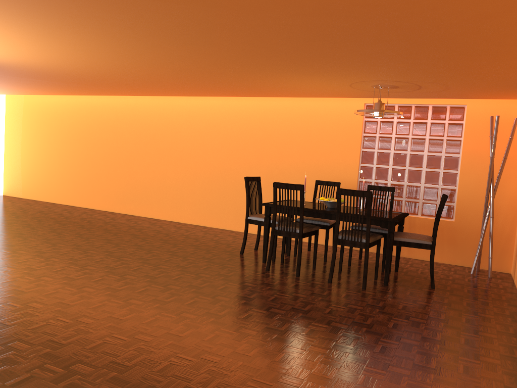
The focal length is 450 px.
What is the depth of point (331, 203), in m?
4.259
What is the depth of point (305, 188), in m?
4.300
